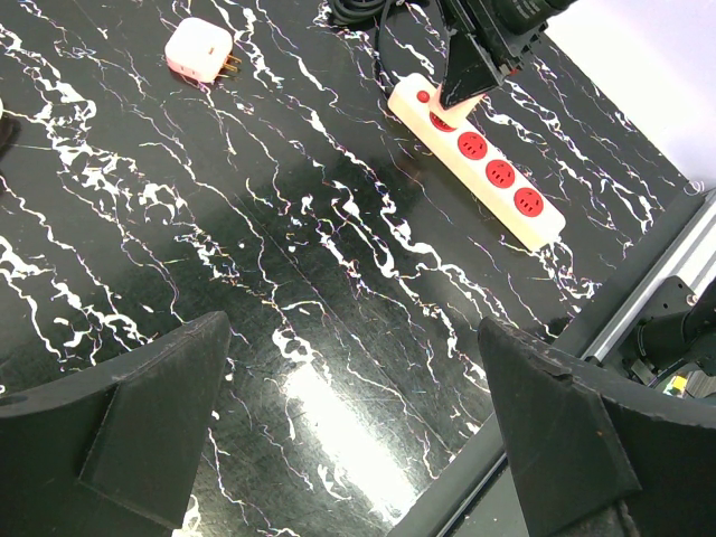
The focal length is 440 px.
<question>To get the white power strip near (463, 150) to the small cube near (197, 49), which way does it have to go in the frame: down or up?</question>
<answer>up</answer>
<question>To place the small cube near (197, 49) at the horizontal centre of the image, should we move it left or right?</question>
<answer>right</answer>
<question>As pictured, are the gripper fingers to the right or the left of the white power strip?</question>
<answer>left</answer>
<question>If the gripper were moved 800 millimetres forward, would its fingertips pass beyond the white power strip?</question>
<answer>Yes</answer>
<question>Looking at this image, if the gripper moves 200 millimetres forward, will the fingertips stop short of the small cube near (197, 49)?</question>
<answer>Yes</answer>
